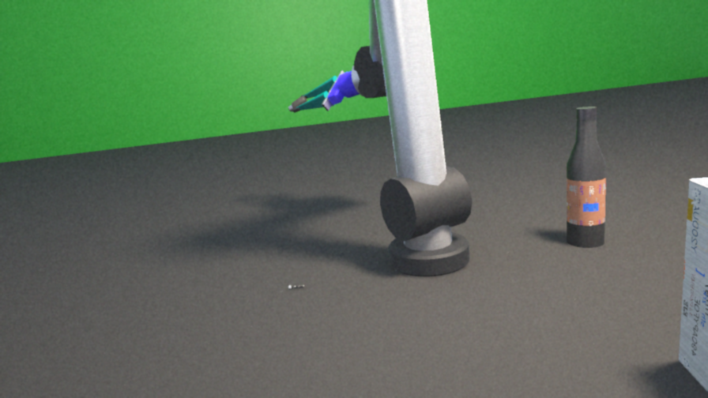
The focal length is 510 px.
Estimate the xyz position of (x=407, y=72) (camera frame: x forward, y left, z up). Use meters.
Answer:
(0.769, -0.081, 0.192)

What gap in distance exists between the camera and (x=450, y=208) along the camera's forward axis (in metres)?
0.80

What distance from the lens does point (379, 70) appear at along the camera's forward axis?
0.97 metres

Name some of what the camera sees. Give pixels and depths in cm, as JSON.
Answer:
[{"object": "bottle", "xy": [585, 185], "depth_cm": 82.9}]

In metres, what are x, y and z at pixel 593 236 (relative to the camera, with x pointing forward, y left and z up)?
(0.848, -0.399, -0.063)

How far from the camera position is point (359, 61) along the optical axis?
1.02 metres

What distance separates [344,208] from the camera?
49.57 inches

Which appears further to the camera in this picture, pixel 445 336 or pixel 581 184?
pixel 581 184

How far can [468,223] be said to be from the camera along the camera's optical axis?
41.33 inches

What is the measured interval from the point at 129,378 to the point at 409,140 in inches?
19.81

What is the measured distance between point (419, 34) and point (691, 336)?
520 mm

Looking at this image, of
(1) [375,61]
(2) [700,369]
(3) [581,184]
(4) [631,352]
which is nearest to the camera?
(2) [700,369]

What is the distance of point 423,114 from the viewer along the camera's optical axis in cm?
78.1

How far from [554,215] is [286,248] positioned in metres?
0.55

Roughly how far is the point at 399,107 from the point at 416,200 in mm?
147

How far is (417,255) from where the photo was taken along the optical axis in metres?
0.81

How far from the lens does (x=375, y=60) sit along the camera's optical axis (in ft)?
3.19

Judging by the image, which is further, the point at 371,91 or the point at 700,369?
the point at 371,91
